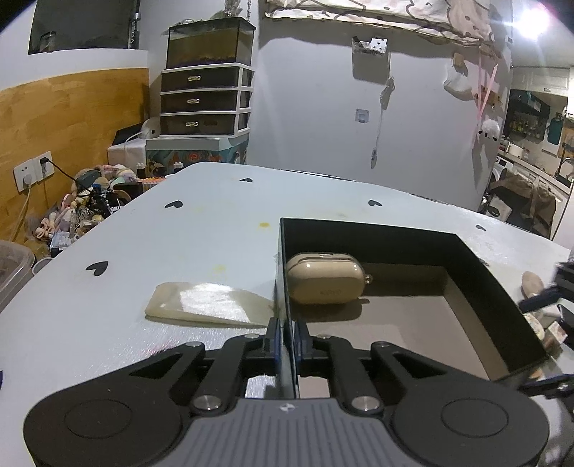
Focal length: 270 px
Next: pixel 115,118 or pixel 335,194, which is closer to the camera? Pixel 335,194
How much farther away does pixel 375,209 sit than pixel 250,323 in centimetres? 23.6 cm
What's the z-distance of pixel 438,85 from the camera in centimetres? 78.0 cm
